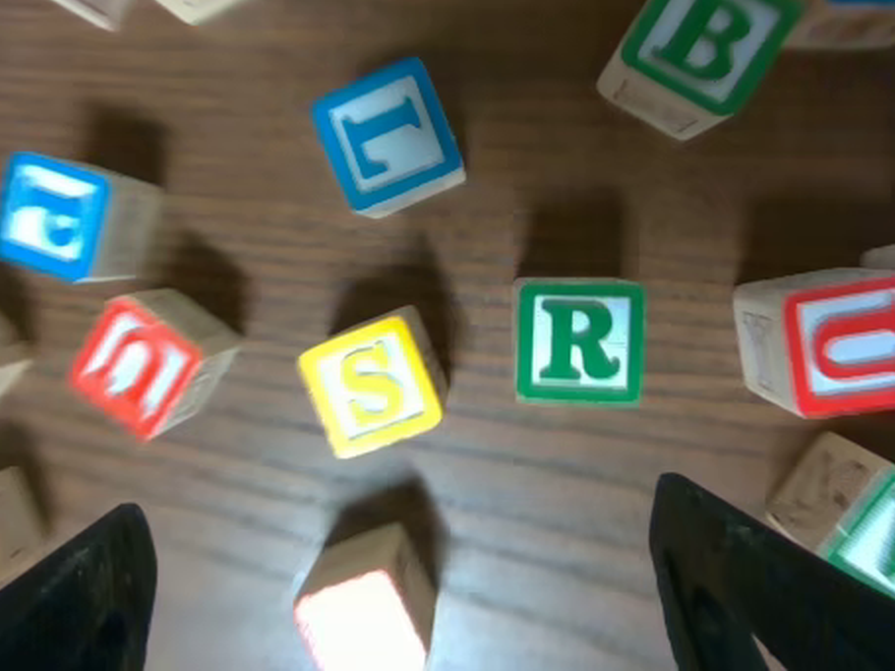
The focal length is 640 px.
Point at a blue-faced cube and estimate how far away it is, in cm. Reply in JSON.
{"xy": [75, 221], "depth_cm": 17.3}
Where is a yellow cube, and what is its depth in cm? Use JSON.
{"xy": [372, 374], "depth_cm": 16.4}
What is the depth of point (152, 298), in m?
0.183
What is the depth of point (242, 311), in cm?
20.0
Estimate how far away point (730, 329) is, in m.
0.178
